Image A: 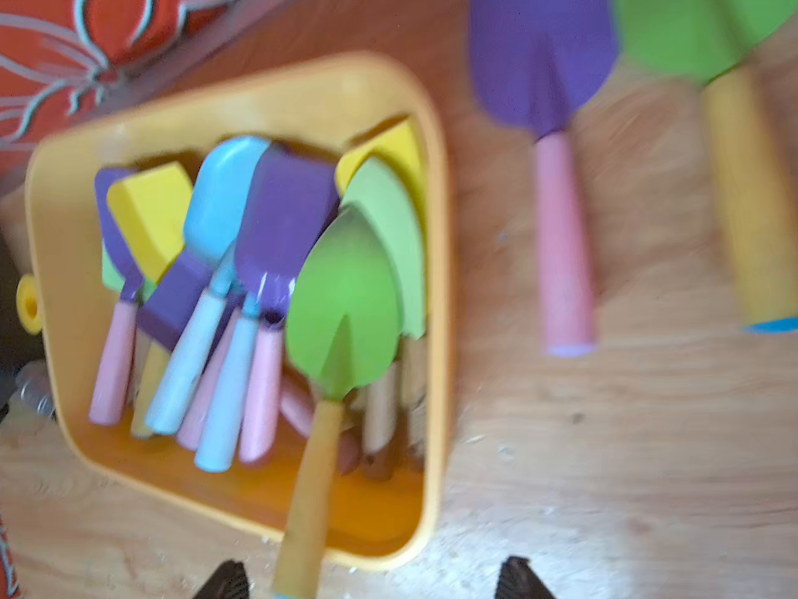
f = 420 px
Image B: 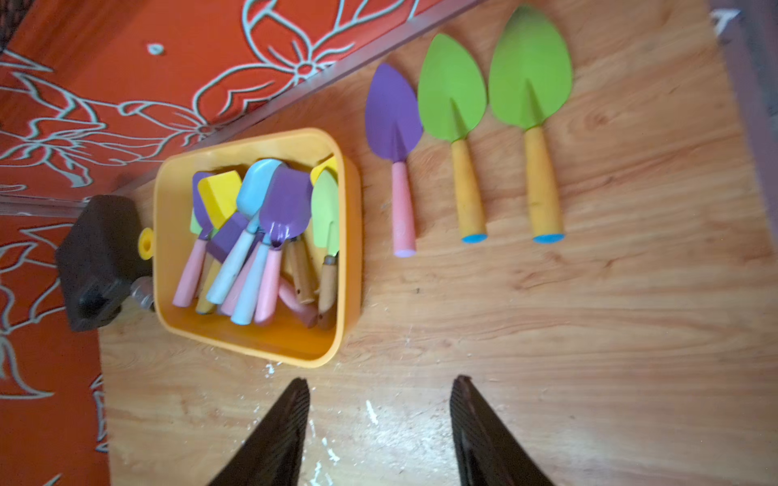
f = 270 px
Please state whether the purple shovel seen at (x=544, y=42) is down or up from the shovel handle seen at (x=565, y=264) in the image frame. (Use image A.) up
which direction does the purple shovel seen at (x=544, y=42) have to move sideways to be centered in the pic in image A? left
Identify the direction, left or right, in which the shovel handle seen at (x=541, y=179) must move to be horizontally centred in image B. left
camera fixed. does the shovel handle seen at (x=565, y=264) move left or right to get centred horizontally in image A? left
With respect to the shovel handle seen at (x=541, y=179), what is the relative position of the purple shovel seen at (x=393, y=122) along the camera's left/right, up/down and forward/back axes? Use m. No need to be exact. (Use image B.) left: 0.13 metres / up: 0.08 metres / forward: 0.09 metres
